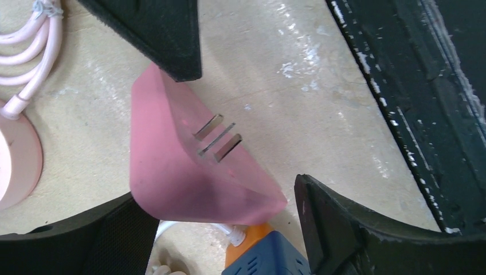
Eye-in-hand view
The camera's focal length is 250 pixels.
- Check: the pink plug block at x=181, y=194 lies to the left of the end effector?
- Yes.
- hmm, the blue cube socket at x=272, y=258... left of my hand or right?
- Right.
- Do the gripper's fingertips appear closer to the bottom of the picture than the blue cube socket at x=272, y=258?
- No.
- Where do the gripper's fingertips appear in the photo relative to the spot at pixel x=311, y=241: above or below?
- Above.
